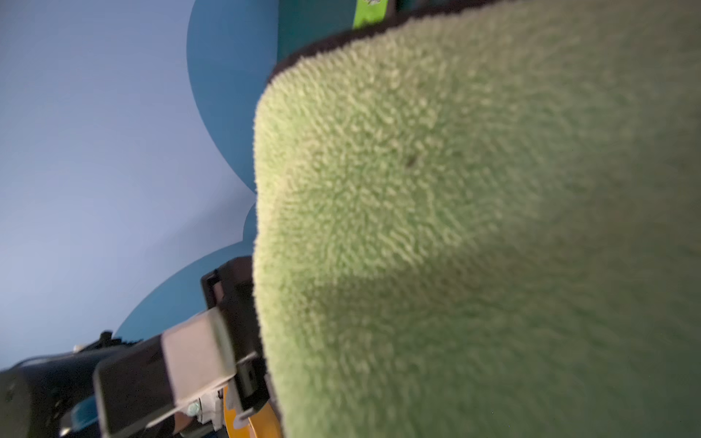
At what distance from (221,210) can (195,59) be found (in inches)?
14.60

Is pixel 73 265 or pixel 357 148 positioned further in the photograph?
pixel 73 265

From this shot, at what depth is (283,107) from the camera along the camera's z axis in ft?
0.21

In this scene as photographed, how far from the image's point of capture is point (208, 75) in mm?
641

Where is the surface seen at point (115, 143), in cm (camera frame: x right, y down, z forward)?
(-52.8, -14.5, 55.2)

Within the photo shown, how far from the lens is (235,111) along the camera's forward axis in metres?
0.70

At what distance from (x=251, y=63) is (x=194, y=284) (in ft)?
2.04

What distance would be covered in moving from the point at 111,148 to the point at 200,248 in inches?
11.89

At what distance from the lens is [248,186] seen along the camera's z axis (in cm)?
76.5

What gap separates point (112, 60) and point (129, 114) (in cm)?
10.2

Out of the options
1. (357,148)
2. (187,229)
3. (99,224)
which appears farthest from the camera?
(187,229)

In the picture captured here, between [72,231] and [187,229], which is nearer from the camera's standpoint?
[72,231]

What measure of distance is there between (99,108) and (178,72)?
0.18m

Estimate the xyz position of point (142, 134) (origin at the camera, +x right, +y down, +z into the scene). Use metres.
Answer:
(-0.489, -0.170, 0.580)

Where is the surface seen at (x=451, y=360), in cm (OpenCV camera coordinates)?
(2.5, 3.5, 6.1)

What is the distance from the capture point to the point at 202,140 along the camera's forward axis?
2.172 feet

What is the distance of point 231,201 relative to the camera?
74.5 centimetres

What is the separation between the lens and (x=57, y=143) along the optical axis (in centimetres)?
49.7

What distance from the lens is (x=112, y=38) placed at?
0.52 m

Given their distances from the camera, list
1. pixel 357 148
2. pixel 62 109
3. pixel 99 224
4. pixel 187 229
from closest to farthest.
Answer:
pixel 357 148 < pixel 62 109 < pixel 99 224 < pixel 187 229

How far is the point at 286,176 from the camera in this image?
2.50 inches

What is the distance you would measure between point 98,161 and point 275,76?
2.360ft
